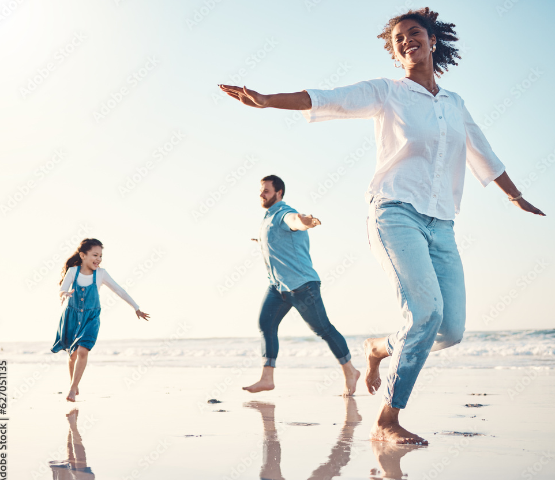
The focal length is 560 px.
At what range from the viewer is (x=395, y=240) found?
8.97 feet

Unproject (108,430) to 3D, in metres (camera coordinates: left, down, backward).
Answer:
(1.05, 1.18, -3.44)

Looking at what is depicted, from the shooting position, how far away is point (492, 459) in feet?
8.12

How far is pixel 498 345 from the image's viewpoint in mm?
15435

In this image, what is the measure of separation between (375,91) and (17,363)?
37.3ft

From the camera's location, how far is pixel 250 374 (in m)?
8.24

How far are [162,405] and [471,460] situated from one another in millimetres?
2816

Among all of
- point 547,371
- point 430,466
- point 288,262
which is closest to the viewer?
point 430,466

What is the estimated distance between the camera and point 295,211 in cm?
488

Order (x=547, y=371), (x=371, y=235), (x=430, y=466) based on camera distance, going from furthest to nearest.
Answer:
1. (x=547, y=371)
2. (x=371, y=235)
3. (x=430, y=466)

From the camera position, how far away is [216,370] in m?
8.90

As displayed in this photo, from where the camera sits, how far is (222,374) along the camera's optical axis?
26.2 feet

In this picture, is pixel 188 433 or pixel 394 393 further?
pixel 188 433

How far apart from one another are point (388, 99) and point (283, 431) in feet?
6.53

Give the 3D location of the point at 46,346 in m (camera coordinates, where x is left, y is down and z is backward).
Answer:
(9.41, 4.32, -22.65)

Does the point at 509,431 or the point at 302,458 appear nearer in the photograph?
the point at 302,458

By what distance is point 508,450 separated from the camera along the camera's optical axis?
8.77ft

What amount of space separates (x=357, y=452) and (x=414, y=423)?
1035 millimetres

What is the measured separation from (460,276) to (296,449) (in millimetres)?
1230

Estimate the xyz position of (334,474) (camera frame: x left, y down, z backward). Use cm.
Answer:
(-23, 95, -225)

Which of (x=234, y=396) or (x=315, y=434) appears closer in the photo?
(x=315, y=434)

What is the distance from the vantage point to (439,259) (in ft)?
9.49

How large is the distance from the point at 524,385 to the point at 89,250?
4.58 meters
